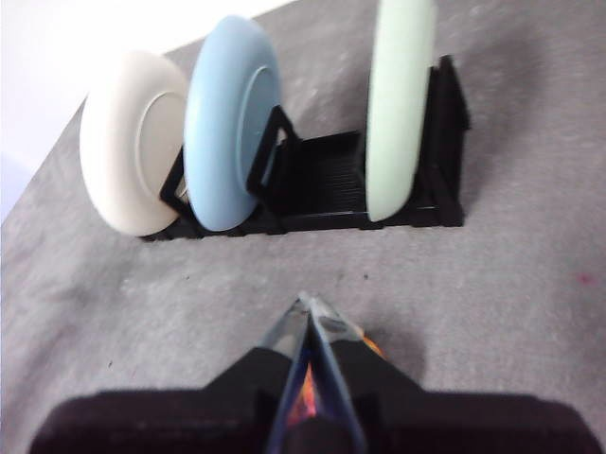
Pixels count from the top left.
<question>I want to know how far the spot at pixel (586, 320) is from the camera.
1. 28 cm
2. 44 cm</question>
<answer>1</answer>
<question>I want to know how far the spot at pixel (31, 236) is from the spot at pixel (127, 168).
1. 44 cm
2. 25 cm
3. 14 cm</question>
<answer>1</answer>
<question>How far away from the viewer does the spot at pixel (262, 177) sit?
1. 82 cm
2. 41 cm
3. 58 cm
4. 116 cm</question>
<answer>2</answer>
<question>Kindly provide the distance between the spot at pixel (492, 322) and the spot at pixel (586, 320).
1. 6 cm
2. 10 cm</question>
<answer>1</answer>
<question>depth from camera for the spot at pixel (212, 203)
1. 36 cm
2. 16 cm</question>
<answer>1</answer>
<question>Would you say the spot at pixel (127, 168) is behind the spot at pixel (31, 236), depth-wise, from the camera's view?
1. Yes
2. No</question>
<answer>2</answer>
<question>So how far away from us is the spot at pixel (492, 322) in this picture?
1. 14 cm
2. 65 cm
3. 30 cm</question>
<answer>3</answer>
